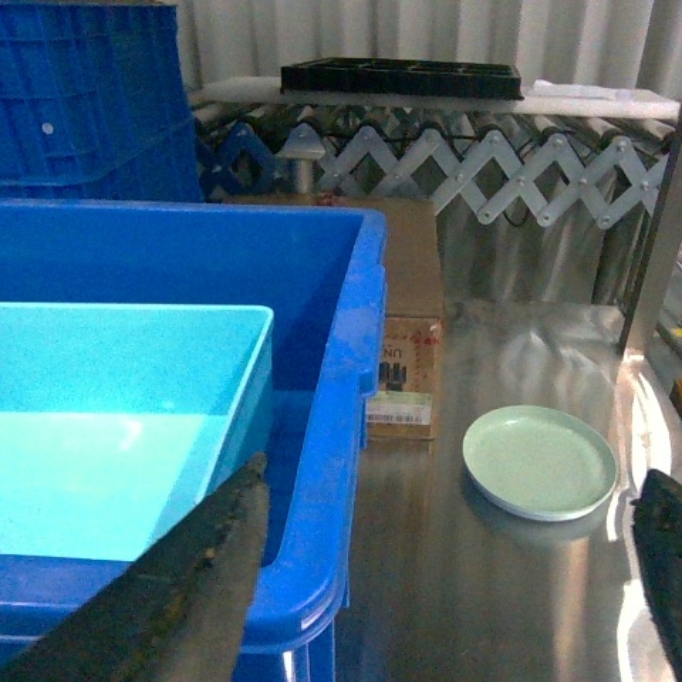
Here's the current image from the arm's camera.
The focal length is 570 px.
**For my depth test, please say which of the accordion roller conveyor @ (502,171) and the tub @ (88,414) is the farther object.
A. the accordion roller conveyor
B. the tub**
A. the accordion roller conveyor

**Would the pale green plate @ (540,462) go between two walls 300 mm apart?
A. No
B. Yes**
B. Yes

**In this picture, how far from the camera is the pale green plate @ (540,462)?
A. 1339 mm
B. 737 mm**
B. 737 mm

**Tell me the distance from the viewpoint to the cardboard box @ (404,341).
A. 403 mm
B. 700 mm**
B. 700 mm

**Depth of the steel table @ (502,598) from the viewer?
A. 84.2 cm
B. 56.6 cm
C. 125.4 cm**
B. 56.6 cm

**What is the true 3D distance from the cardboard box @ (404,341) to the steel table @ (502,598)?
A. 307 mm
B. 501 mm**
A. 307 mm

